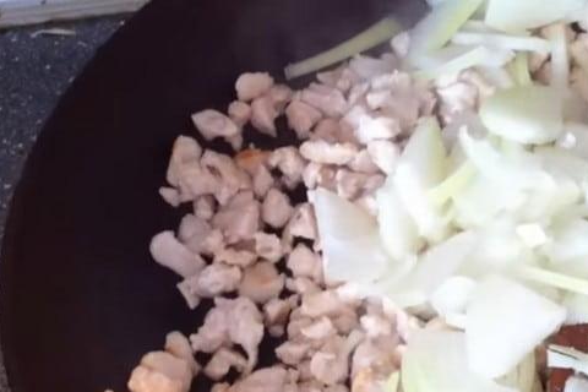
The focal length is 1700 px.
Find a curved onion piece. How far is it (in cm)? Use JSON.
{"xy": [348, 239], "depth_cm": 56.9}
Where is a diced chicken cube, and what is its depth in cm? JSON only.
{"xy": [161, 379], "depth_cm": 54.9}
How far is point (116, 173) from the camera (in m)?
0.59
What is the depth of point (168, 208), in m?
0.59
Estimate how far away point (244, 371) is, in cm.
56.8
